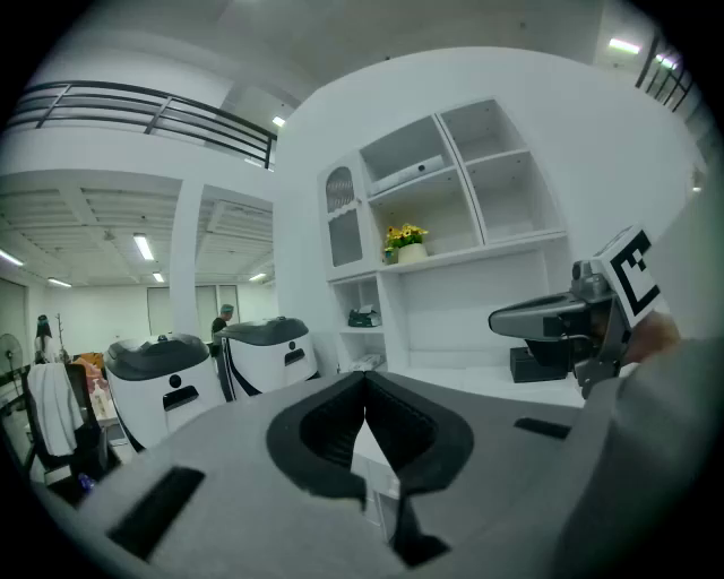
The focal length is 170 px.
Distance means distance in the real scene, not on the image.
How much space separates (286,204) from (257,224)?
4.362ft

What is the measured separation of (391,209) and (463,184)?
1.200 ft

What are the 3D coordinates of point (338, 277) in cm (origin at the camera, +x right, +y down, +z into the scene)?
(-11.2, -5.2, 80.4)

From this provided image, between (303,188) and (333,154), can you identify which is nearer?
(333,154)

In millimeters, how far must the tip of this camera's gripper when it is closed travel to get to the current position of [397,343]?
701

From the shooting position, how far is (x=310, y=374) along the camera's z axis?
41.55 inches

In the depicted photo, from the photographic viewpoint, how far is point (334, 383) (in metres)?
0.09

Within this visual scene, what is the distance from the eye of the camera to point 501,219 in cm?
59.1

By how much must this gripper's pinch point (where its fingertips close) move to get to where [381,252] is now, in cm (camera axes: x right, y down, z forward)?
(7.8, -21.3, 63.4)

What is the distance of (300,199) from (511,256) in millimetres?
1548

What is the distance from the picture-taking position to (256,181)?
1.50 metres

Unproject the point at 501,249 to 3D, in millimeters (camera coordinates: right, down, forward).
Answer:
(477, -134, 482)

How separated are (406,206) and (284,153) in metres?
1.74

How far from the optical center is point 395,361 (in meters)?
0.73

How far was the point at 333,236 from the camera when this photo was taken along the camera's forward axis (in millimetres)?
826

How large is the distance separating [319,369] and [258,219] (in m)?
2.35

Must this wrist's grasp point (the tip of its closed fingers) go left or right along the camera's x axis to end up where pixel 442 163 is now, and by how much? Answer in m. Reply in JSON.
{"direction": "right", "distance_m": 0.299}

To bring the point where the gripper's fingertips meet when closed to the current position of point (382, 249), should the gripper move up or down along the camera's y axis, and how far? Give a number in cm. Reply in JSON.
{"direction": "up", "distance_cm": 23.0}

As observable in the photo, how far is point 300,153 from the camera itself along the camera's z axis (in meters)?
1.33

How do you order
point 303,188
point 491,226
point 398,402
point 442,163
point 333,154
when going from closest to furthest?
point 398,402 < point 442,163 < point 491,226 < point 333,154 < point 303,188

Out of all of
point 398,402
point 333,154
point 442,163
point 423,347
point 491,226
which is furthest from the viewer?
point 333,154

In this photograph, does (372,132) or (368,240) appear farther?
(372,132)

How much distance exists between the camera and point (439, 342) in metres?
0.80

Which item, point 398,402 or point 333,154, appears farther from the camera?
point 333,154

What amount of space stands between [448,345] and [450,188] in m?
0.73

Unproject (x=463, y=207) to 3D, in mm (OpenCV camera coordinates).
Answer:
(476, -383, 693)

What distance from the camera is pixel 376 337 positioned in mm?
997
